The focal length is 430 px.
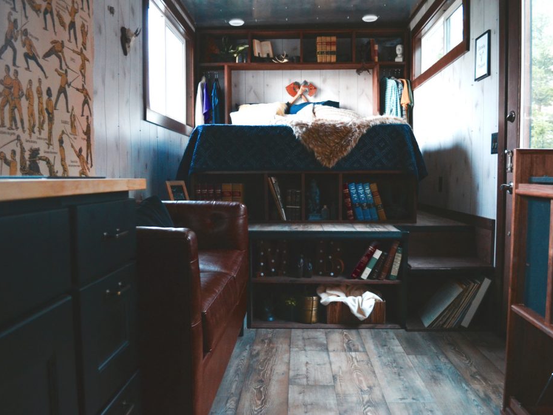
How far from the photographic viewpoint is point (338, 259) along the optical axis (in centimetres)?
283

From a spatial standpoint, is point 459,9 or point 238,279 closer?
point 238,279

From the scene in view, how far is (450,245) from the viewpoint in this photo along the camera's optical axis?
3006 mm

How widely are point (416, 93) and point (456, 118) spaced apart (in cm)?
141

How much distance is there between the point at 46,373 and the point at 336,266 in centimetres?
219

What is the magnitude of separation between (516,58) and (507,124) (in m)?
0.37

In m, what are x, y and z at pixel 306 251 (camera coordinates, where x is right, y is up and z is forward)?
(0.22, -0.31, 3.04)

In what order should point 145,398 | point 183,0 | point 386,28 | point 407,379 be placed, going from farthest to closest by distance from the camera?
point 386,28 > point 183,0 > point 407,379 > point 145,398

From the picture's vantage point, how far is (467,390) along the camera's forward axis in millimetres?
1872

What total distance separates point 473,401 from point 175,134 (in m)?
3.07

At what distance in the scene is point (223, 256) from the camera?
223cm

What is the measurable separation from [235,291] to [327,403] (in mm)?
627

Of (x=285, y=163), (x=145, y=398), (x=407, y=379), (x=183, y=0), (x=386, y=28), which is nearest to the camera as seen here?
(x=145, y=398)

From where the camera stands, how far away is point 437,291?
2872mm

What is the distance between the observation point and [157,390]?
1.38m

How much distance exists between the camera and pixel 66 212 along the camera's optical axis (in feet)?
2.82

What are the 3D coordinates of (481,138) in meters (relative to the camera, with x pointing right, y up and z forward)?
(1.38, 0.46, 2.84)

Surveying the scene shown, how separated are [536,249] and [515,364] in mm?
463

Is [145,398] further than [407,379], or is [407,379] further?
[407,379]

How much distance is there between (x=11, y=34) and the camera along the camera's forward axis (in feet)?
4.90

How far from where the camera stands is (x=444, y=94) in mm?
3656

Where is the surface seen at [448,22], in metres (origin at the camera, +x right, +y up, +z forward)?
(1.51, 1.62, 3.73)

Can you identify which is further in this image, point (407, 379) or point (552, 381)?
point (407, 379)
